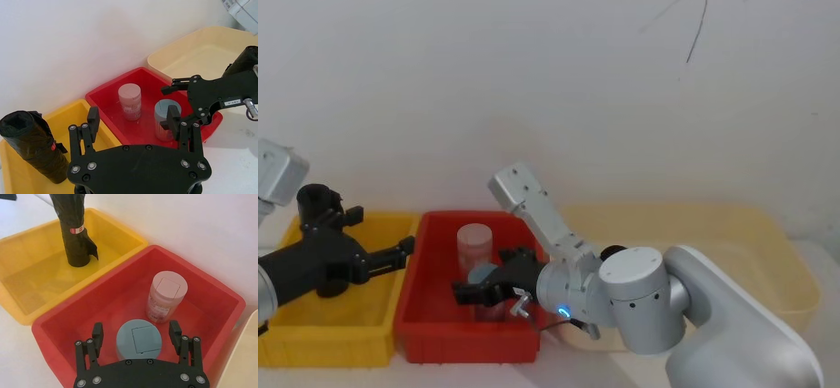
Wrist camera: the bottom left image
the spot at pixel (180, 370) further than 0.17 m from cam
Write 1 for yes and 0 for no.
0
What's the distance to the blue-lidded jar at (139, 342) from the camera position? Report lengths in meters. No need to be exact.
About 0.17 m.
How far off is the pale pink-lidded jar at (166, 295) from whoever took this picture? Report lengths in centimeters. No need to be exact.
About 21 cm.
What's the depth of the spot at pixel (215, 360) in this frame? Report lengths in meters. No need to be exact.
About 0.18 m.
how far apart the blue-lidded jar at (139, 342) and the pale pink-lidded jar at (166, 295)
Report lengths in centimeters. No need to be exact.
About 8 cm.
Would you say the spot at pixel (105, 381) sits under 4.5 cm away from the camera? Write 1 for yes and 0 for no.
0
